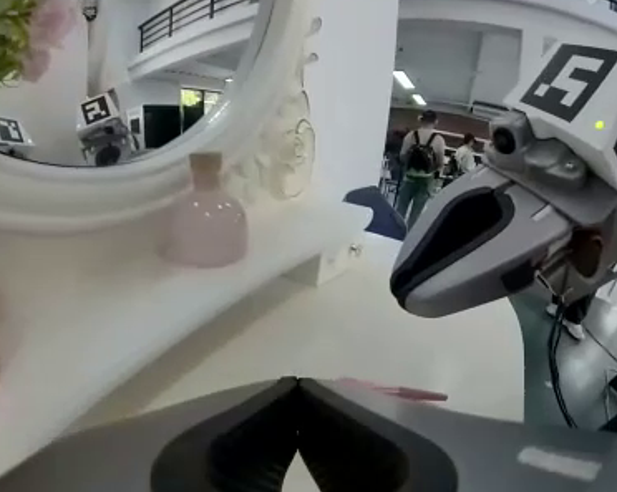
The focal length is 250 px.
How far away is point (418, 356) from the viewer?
0.859 ft

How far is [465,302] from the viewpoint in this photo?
0.129 meters

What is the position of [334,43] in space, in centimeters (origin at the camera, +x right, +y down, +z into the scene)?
(5.3, -39.7, 41.9)

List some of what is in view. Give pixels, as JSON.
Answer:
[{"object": "pencil", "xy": [398, 391]}]

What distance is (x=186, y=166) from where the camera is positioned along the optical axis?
231 mm

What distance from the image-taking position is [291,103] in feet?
1.184

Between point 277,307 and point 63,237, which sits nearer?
point 63,237

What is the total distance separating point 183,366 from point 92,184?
189 millimetres

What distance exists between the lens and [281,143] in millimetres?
367

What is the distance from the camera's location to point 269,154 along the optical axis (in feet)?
1.170

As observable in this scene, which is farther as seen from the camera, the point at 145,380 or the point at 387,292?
the point at 387,292

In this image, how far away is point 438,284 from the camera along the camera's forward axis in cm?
13.4

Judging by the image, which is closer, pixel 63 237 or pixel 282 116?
pixel 63 237

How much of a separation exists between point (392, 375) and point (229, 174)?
0.972ft

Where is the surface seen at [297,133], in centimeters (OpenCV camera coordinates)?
(-1.6, -18.5, 39.1)

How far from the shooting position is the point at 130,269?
0.672ft

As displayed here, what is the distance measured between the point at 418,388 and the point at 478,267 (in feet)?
0.552

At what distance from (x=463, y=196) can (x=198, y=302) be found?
0.212 metres
